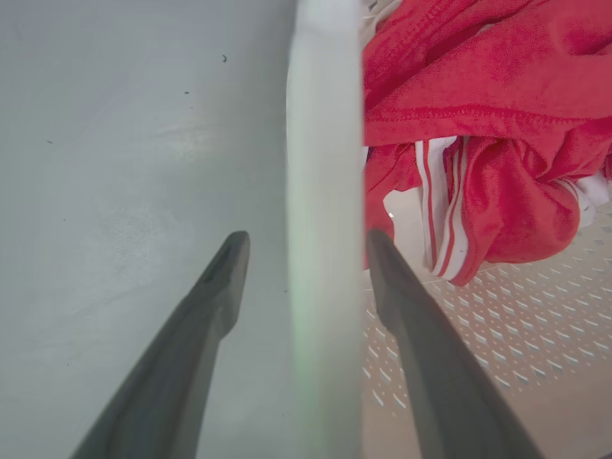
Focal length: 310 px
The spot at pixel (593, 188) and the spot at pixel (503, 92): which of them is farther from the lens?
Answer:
The spot at pixel (593, 188).
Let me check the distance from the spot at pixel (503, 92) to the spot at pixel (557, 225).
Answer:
9.9 cm.
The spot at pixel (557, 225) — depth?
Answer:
19.8 cm.
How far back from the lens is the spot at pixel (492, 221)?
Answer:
21.0 cm.
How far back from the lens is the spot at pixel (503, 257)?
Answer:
23.0 cm.
